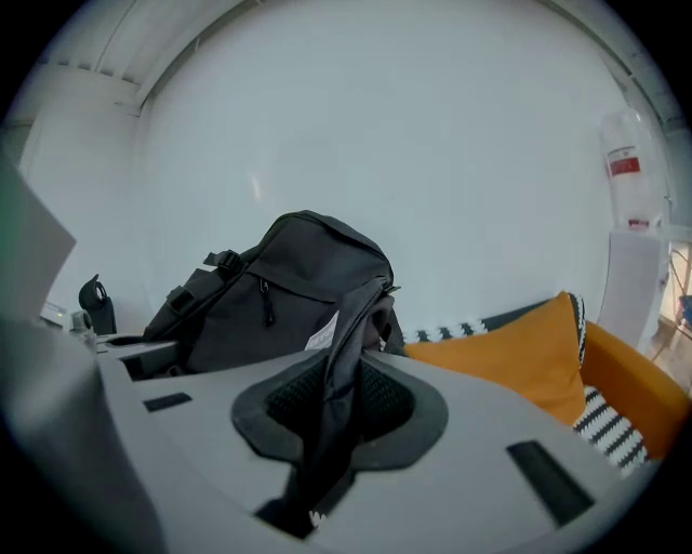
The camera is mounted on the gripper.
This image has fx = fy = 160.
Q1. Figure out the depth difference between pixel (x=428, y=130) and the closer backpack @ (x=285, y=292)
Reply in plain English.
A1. Looks like 11.5 cm.

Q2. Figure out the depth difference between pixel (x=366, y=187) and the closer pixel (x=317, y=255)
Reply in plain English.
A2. Looks like 16.3 cm.

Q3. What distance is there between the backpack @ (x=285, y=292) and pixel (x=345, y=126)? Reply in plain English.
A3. Straight line: 45.7 cm.

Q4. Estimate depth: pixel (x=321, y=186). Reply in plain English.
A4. About 40.9 cm.

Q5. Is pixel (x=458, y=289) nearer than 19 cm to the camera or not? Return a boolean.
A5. False

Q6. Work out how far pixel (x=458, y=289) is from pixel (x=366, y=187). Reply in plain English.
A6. Roughly 37.2 cm.

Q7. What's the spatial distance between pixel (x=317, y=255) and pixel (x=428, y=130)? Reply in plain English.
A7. I'd say 44.3 cm.

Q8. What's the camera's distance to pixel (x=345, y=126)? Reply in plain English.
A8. Around 35.5 cm.

